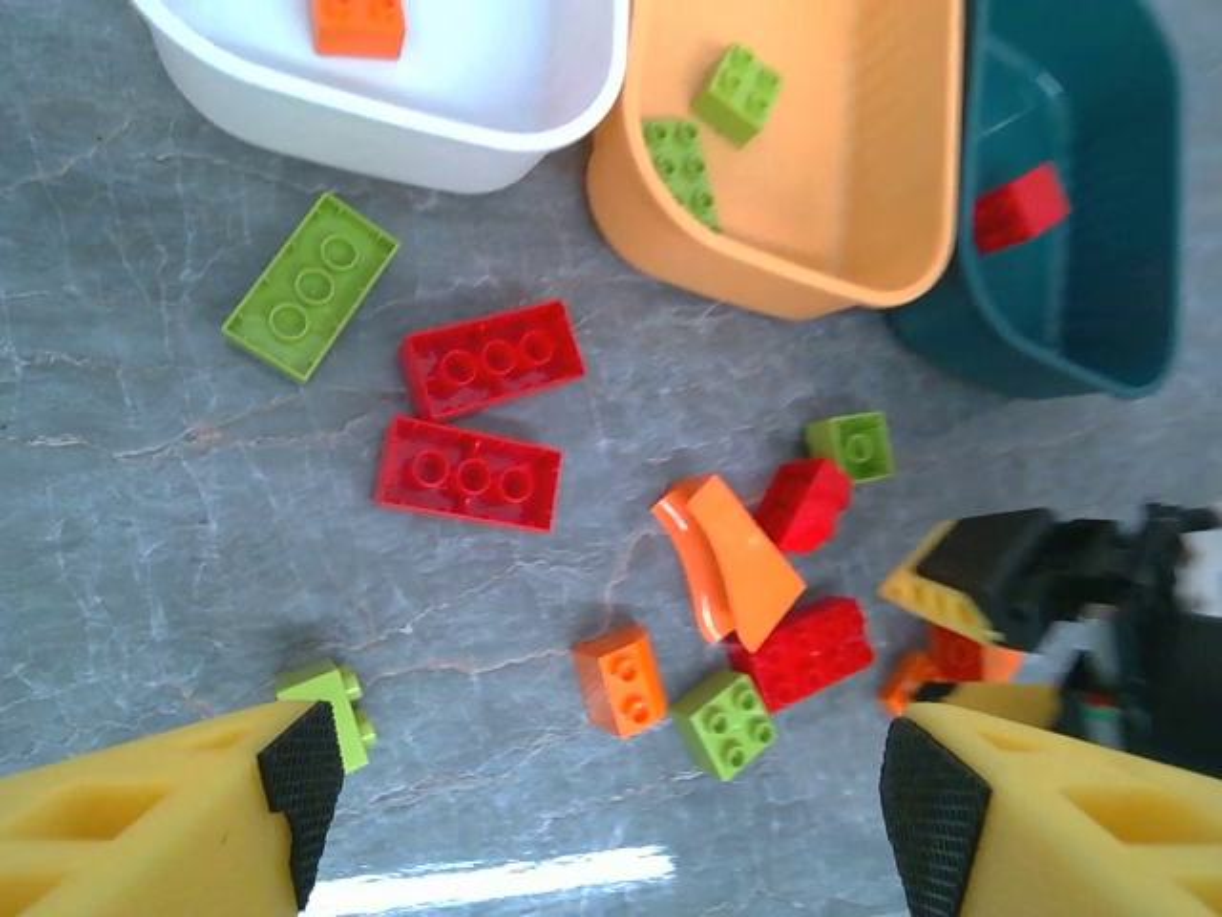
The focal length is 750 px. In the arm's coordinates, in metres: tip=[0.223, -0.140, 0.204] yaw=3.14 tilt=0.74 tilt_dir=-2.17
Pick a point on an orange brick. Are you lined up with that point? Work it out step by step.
Orange brick: pixel (621, 681)
Going straight down, the gripper lands at: (367, 628)
Error right in the image ≈ 0.085 m
Error up in the image ≈ -0.021 m
Image right, in the arm's axes = (cos(yaw), sin(yaw)) = (cos(3.14), sin(3.14)) = (-1.000, 0.002)
Image up, in the arm's axes = (-sin(yaw), cos(yaw)) = (-0.002, -1.000)
Move = error right × image right + error up × image up = 0.085 × (-1.000, 0.002) + (-0.021) × (-0.002, -1.000) = (-0.085, 0.021) m
New position = tip + move = (0.223, -0.140) + (-0.085, 0.021) = (0.138, -0.119) m
Distance to move = √((-0.085)² + 0.021²) = 0.088 m
Lined up (within 0.02 m)? 0.088 ≥ 0.02, so no
